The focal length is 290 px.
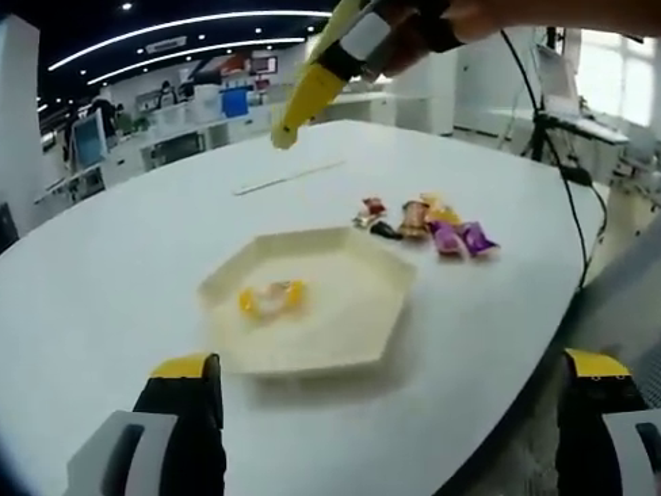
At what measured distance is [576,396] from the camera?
0.058 meters

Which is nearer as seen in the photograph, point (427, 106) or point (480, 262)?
point (480, 262)

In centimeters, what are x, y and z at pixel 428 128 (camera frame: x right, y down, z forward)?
(147.9, -187.8, 399.4)

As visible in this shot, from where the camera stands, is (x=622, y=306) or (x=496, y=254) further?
(x=496, y=254)

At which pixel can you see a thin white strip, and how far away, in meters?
(286, 178), 0.633 meters

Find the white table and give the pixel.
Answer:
(95, 266)

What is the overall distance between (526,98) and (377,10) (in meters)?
4.746

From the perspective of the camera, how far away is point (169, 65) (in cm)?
487.4

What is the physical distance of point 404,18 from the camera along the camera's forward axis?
151 millimetres

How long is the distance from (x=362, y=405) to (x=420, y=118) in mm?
4564

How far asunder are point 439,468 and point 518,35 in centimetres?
525.6

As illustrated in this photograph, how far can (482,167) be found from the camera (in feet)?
2.039

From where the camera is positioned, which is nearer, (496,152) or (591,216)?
(591,216)

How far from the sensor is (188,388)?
0.255 ft

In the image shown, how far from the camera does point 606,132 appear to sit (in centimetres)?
54.7

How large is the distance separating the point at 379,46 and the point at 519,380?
0.280 meters

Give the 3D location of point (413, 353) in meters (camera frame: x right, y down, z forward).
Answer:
(0.068, 0.091, 0.226)

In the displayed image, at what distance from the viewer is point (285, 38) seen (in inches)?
209.21

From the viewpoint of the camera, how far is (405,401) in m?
0.188

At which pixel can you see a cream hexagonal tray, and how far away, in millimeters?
(346, 320), 262 millimeters
